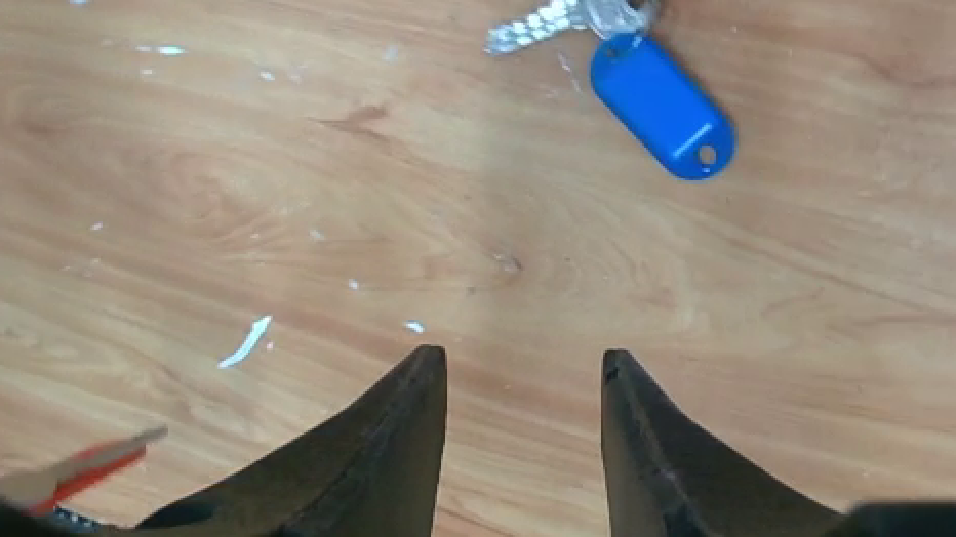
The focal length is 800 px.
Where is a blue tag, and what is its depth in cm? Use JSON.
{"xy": [659, 105], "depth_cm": 22.2}
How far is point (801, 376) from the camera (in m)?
0.24
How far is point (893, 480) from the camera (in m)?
0.24
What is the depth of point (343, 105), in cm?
25.7
